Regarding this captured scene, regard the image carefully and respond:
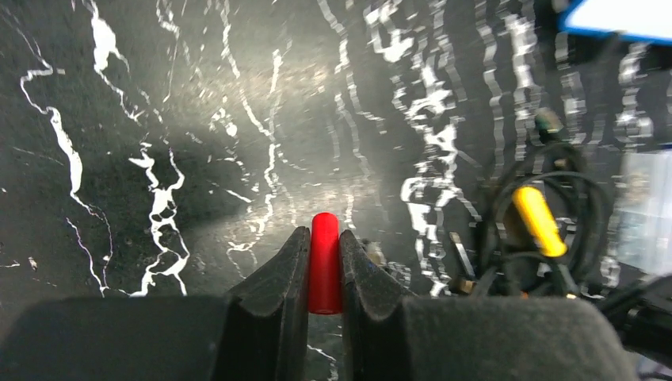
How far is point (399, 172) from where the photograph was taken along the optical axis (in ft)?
0.909

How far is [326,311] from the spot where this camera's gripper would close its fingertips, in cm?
3.9

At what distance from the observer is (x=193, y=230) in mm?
228

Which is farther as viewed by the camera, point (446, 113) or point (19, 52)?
point (446, 113)

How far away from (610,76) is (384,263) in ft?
1.013

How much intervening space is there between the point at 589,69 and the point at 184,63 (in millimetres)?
372

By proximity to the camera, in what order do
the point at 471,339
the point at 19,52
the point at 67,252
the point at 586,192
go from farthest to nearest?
the point at 586,192, the point at 67,252, the point at 19,52, the point at 471,339

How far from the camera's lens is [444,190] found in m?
0.296

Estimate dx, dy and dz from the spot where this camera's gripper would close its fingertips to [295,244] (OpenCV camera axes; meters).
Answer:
(-0.010, 0.000, -0.030)

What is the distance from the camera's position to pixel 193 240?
0.751 ft

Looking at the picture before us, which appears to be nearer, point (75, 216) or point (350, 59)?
point (75, 216)

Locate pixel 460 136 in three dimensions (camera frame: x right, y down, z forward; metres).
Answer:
(0.112, -0.049, 0.293)

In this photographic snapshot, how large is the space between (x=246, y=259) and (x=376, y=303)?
18.6 cm

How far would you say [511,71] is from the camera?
11.86 inches

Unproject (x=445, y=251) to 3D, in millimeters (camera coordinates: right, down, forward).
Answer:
(104, 51, 308)

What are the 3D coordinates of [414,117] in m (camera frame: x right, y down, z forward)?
(0.067, -0.061, 0.274)

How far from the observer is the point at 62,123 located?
192mm

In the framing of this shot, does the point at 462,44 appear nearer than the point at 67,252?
No

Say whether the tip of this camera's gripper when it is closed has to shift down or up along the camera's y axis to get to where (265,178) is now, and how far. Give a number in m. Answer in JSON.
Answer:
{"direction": "up", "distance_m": 0.028}

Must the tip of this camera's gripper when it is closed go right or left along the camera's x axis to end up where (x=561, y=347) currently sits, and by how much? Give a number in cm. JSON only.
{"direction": "right", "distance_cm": 2.4}

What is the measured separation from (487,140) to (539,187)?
0.282ft

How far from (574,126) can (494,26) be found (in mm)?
142

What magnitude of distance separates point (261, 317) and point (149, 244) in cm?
20.7

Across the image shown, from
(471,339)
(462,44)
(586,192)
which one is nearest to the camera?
(471,339)

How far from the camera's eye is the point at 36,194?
19.3 centimetres

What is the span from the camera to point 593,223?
361 mm

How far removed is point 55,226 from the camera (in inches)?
7.85
